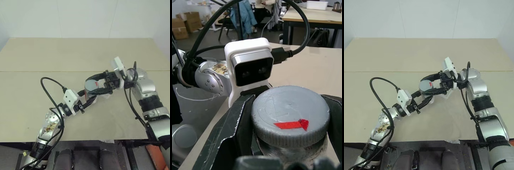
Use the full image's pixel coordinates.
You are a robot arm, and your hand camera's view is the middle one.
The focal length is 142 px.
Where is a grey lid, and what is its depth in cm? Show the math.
Pixel: (289, 107)
Endpoints: (252, 118), (329, 115)
Span in pixels = sqrt((329 - 252)^2 + (118 - 115)^2) = 77 px
True span ≈ 4.3 cm
Depth = focal length * true span / span in pixels = 142 * 4.3 / 77 = 7.9 cm
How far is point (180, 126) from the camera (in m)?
0.35
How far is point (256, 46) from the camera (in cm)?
14.5
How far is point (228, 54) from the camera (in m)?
0.14
